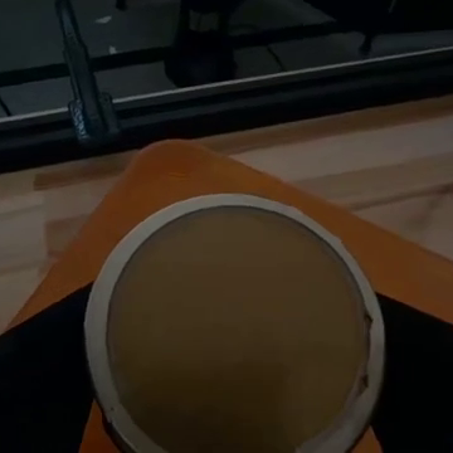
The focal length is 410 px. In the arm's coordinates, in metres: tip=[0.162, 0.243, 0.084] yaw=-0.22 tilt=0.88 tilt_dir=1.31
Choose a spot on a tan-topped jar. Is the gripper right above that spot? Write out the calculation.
Tan-topped jar: pixel (234, 320)
Going straight down, the gripper lands at: (222, 301)
Gap right in the image: about -0.001 m
Gap up in the image: about -0.014 m
Image right, in the arm's axes = (cos(yaw), sin(yaw)) = (cos(-0.22), sin(-0.22)) = (0.976, -0.218)
Image up, in the arm's axes = (-sin(yaw), cos(yaw)) = (0.218, 0.976)
Move = gap right * image right + gap up * image up = -0.001 * (0.976, -0.218) + (-0.014) * (0.218, 0.976) = (-0.004, -0.013) m
New position = tip + move = (0.162, 0.243) + (-0.004, -0.013) = (0.158, 0.230) m
Distance to move = sqrt((-0.004)^2 + (-0.013)^2) = 0.014 m
Lined up (within 0.02 m)? 0.014 < 0.02, so yes
